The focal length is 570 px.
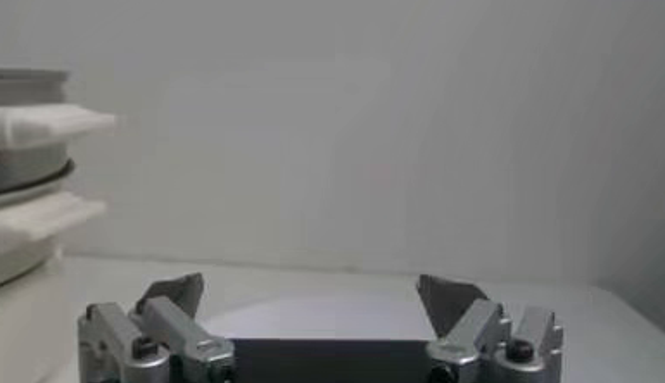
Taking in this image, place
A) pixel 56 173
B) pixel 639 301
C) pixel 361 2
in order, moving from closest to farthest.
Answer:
pixel 56 173 < pixel 361 2 < pixel 639 301

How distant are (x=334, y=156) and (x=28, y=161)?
0.356 meters

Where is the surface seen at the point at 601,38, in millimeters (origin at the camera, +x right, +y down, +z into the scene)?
(278, -159, 599)

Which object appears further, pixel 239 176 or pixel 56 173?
pixel 239 176

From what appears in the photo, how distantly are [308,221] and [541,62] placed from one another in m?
0.305

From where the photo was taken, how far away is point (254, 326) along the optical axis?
45.8 centimetres

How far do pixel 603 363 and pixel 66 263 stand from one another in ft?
1.801

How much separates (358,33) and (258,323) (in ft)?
1.070

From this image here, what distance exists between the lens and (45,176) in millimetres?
355

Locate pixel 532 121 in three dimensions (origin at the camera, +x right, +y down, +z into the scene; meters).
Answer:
(0.213, -0.076, 0.621)

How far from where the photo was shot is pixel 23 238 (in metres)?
0.306

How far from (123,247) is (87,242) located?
46 millimetres

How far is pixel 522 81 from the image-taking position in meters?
0.612

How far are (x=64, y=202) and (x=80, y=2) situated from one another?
0.360m

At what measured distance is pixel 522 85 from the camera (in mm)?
613

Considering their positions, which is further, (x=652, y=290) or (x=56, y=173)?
(x=652, y=290)

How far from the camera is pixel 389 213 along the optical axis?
0.649 meters

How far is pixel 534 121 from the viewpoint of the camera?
0.621 meters

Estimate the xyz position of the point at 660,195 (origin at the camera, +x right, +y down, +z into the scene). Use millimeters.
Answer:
(350, 3, 636)

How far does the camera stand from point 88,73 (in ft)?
2.063

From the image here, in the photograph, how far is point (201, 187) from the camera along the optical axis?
64.8 centimetres

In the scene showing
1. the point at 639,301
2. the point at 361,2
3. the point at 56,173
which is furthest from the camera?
the point at 639,301
